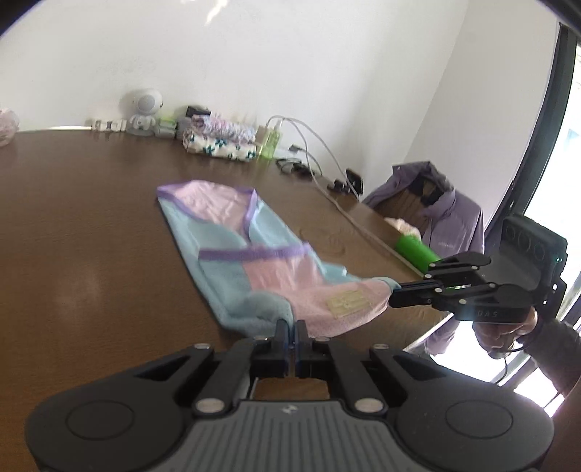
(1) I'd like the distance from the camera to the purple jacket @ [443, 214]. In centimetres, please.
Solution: 90.6 cm
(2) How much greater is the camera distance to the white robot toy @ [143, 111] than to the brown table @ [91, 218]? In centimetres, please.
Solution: 30.9 cm
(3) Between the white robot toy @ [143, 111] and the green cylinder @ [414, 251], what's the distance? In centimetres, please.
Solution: 74.4 cm
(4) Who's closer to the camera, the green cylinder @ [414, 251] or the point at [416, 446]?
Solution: the point at [416, 446]
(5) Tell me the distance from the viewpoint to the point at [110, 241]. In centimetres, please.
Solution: 23.3 cm
